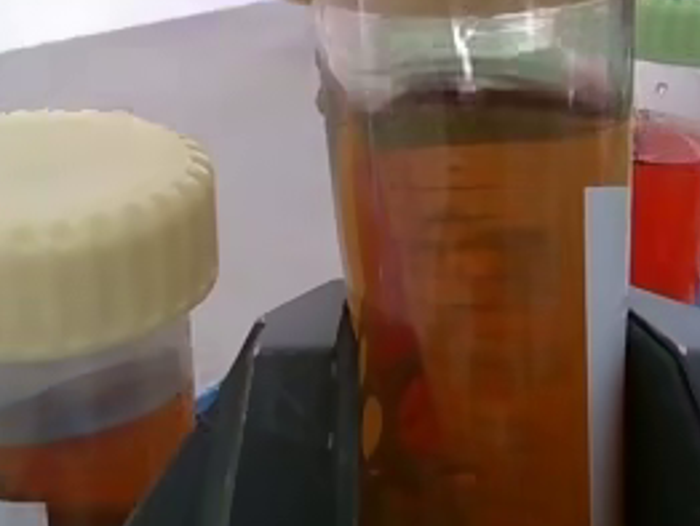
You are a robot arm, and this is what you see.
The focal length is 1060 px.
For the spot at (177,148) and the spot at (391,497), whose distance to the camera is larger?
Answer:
the spot at (177,148)
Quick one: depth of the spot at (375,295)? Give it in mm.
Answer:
85 millimetres
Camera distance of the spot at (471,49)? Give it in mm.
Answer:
77 millimetres
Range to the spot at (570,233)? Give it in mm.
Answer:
79 millimetres
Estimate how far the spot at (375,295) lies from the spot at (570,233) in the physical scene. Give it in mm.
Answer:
16 millimetres
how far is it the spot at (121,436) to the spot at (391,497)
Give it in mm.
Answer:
36 millimetres
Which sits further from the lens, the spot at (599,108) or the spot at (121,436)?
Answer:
the spot at (121,436)
